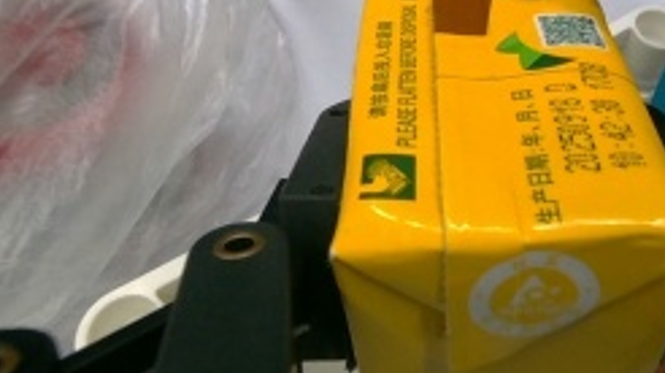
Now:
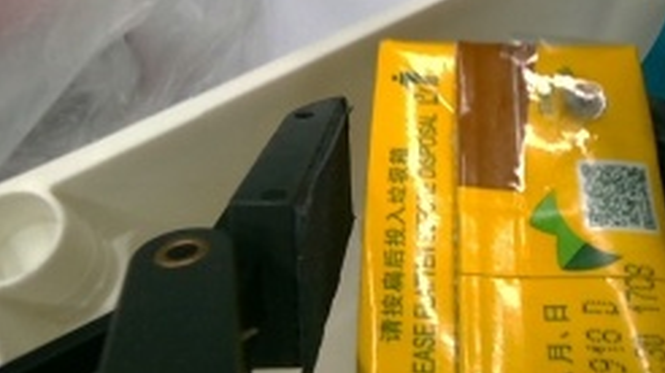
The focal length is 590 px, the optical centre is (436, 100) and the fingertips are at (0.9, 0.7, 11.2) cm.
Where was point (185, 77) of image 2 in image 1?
[235, 165]
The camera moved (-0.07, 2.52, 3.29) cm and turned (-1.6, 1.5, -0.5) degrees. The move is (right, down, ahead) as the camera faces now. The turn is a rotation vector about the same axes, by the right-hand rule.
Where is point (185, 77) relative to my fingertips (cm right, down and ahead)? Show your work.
Same point in image 1: (235, 165)
Lens distortion: small
With the camera's turn undone = (235, 165) rotated by (1.6, -1.5, 0.5) degrees = (218, 147)
Disparity in y = 147 − 77 = 70 px
Pixels from centre = 147 − 100 = 47 px
Depth = (focal length × move down − pixels from centre × move ahead) ÷ disparity = (590 × 2.52 − 47 × 3.29) ÷ 70 = (1486.8 − 154.63) ÷ 70 = 1332.17 ÷ 70 = 19.0 cm
Right of the camera = (x − centre x) × depth ÷ focal length = (185 − 436) × 19.0 ÷ 590 = -8.1 cm
Down from the camera = (y − centre y) × depth ÷ focal length = (77 − 100) × 19.0 ÷ 590 = -0.7 cm
From the fingertips = (right, down, depth) − fingertips = (-8.1, -0.7, 19.0) − (0.9, 0.7, 11.2) = (-9.0, -1.4, 7.8) cm
Would closing now pinch that exact spot? no
